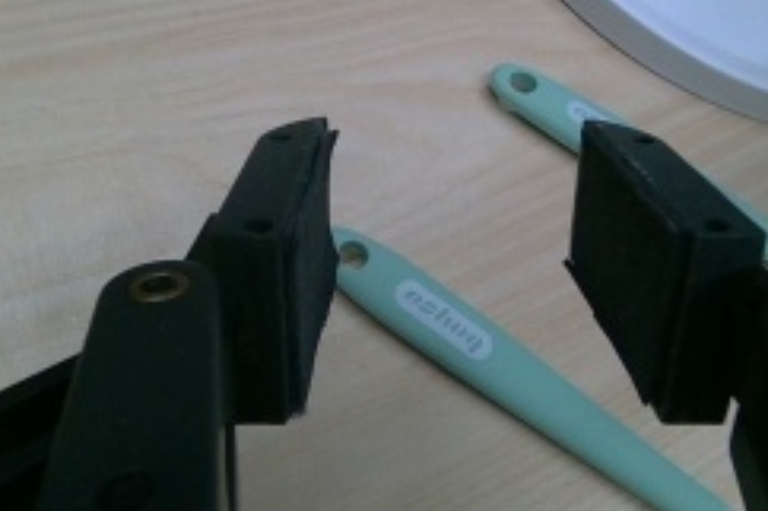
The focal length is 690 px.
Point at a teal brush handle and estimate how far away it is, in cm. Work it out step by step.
Pixel: (388, 287)
Endpoints: (523, 421), (556, 374)
Apparent span = √((556 − 523)² + (421 − 374)²) = 57 px
Physical span ≈ 1.2 cm
Depth = focal length × physical span / apparent span = 690 × 1.2 / 57 = 14.5 cm
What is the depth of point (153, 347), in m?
0.06
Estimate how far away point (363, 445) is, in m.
0.14
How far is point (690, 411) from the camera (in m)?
0.09
